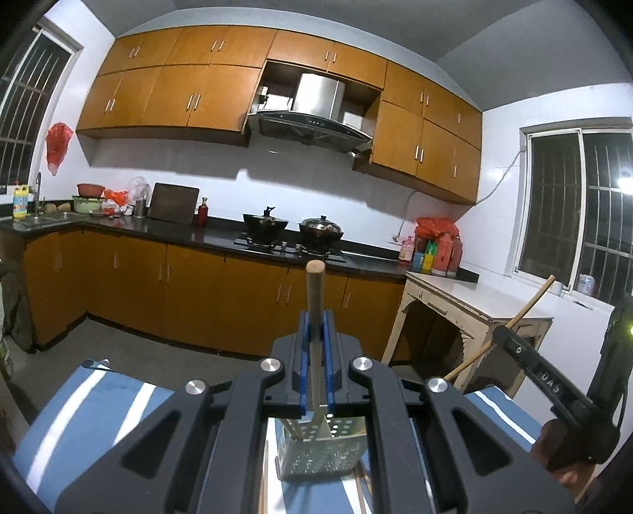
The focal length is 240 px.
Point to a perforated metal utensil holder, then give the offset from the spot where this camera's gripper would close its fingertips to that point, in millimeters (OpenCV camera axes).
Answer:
(321, 455), offset (7, 246, 131)

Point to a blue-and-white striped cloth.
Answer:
(79, 419)

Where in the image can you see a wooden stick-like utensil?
(315, 301)

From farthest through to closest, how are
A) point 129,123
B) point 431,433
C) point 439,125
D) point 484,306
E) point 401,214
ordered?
1. point 401,214
2. point 439,125
3. point 129,123
4. point 484,306
5. point 431,433

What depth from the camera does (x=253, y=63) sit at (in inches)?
50.80

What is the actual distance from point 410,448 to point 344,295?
1.53 metres

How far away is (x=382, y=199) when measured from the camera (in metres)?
2.06

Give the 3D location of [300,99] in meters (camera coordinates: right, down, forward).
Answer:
(-0.112, -1.142, 1.482)

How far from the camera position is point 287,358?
0.08 metres

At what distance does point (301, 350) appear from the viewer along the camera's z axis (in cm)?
8.9

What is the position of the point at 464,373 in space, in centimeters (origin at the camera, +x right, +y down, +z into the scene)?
(68.0, 53.0, 87.1)

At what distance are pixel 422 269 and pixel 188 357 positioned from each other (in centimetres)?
197.4

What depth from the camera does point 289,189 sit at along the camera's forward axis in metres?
1.90

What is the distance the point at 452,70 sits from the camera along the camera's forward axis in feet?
4.66

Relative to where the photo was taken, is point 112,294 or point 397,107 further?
point 397,107

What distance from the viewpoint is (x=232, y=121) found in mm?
1374

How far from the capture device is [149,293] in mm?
1306

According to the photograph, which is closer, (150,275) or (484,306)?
(484,306)

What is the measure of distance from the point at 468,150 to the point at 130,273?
2856 millimetres

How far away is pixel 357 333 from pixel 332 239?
26.96 inches
